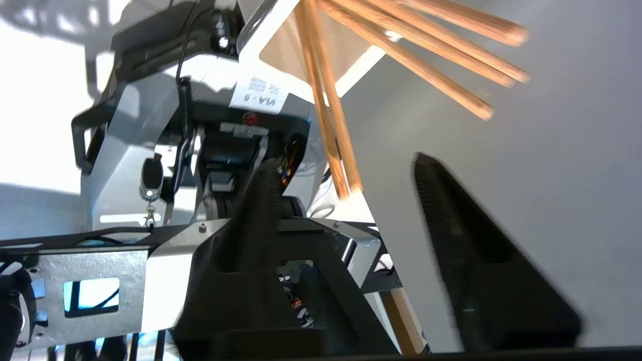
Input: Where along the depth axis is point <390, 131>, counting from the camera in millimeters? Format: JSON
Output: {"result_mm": 239}
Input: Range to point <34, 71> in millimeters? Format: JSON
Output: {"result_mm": 703}
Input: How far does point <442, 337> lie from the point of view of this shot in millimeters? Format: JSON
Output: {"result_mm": 177}
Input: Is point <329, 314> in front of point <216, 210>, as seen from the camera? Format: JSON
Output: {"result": true}
